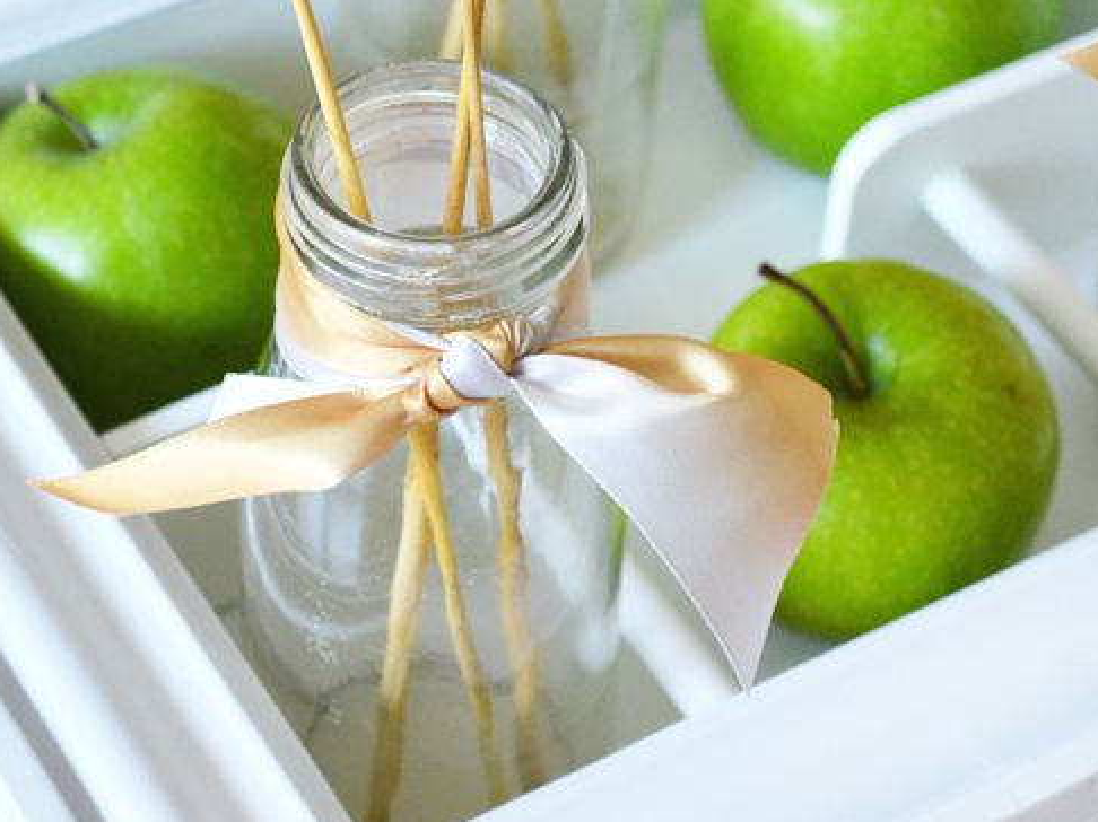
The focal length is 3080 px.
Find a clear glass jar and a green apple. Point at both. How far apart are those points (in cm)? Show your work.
Clear glass jar: pixel (482, 468), depth ≈ 57.0 cm
Green apple: pixel (904, 436), depth ≈ 65.1 cm
Offset across the image ≈ 8.7 cm
Depth offset = 65.1 - 57.0 = 8.1 cm
Distance = √(offset across the image² + depth offset²) = √(8.7² + 8.1²) = 11.9 cm
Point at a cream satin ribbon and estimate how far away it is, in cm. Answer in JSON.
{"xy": [595, 398], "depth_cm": 52.9}
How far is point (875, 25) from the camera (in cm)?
75.0
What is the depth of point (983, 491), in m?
0.650
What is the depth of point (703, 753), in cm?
57.2
